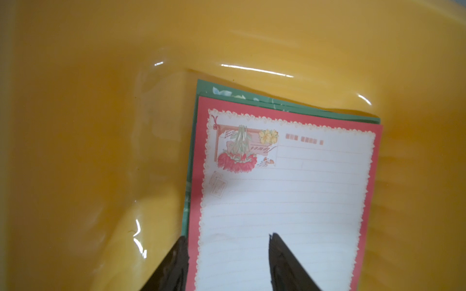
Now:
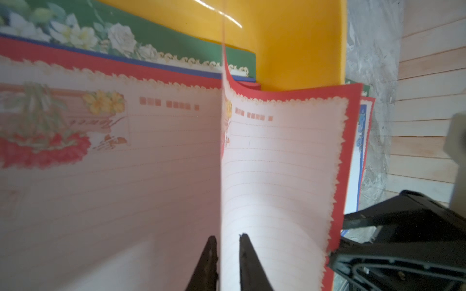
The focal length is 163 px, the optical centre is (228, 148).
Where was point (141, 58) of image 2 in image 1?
[291, 109]
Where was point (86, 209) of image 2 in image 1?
[247, 201]
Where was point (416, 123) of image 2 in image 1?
out of view
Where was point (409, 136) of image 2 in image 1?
out of view
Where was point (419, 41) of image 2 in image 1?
out of view
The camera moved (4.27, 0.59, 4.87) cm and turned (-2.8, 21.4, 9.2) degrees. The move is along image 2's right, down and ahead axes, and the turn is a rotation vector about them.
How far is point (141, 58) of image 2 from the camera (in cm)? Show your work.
Match in image 1: (291, 109)
Lens distortion: small, but non-square pixels can throw off triangulation
Depth ≈ 9.1 cm
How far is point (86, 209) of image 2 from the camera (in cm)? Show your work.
Match in image 1: (247, 201)
Lens distortion: small
Corrected for the turn = (247, 201) rotated by (2.8, -21.4, -9.2) degrees = (193, 194)
Shift in x = 193 - 86 = 107 px
Pixels from centre = 193 - 228 = -35 px
Depth = (focal length · move right - pixels from centre · move ahead) / shift = (163 · 4.27 - (-35) · 4.87) / 107 = (696.01 - (-170.45)) / 107 = 866.46 / 107 = 8.1 cm
